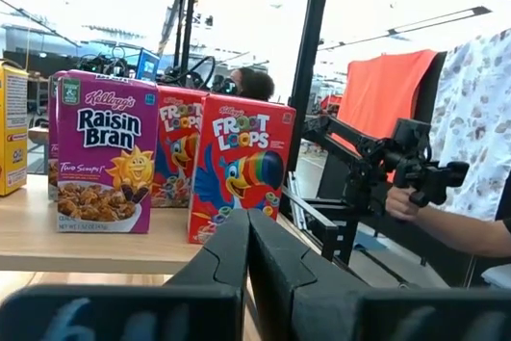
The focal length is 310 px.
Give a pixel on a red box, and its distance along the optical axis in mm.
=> column 239, row 168, 257mm
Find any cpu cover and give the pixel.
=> not visible
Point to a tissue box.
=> tissue box not visible
